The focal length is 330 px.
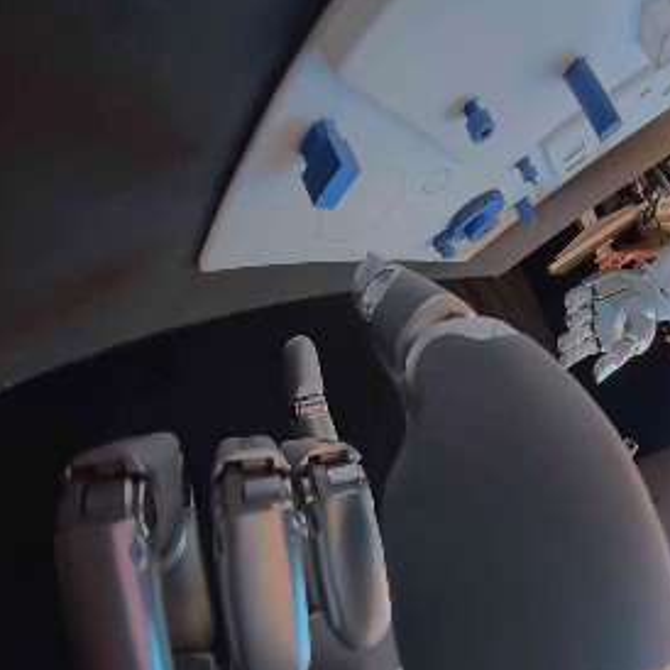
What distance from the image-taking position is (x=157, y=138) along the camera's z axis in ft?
0.358

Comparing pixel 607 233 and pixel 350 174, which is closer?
pixel 350 174

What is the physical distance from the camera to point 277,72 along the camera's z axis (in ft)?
0.372

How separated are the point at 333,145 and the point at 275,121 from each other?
25mm

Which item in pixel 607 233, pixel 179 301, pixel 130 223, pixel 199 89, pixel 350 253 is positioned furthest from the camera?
pixel 607 233

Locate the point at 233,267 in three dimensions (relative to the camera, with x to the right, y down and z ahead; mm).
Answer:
(-62, -33, 198)

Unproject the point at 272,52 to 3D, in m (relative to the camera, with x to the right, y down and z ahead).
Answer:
(-0.025, -0.081, 0.105)

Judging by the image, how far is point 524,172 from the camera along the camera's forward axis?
0.250 metres

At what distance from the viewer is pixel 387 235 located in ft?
0.883

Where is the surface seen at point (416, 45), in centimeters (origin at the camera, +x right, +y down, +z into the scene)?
(2.5, -8.5, 10.2)

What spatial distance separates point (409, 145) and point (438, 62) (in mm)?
64

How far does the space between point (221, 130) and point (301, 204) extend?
0.065 metres

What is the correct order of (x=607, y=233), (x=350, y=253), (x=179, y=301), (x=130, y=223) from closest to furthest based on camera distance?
(x=130, y=223)
(x=179, y=301)
(x=350, y=253)
(x=607, y=233)

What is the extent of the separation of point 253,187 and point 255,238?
3.7 centimetres

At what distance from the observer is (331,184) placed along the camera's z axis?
0.133 metres

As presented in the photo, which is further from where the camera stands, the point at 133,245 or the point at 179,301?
the point at 179,301

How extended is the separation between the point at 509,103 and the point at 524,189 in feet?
0.637

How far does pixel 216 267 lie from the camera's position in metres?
0.187

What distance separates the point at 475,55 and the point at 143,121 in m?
0.127

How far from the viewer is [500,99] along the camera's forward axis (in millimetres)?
147

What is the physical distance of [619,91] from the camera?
0.179 m

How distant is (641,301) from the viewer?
0.297 m
